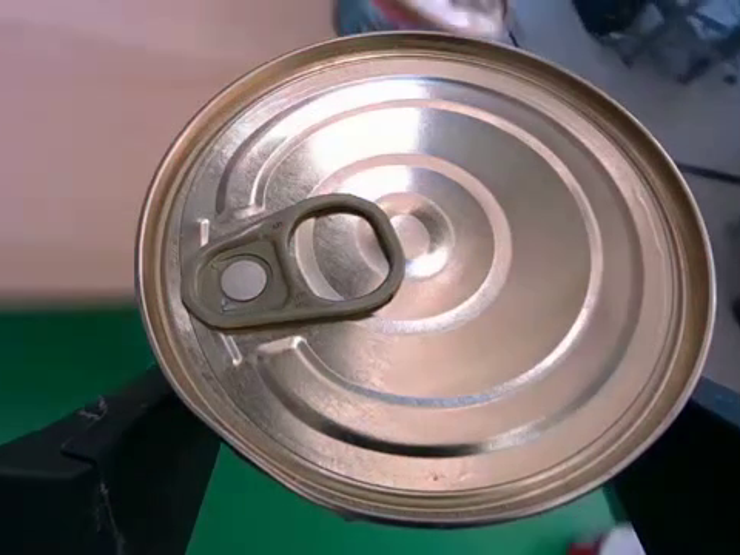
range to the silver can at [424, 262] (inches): 3.3
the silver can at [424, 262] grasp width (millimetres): 92
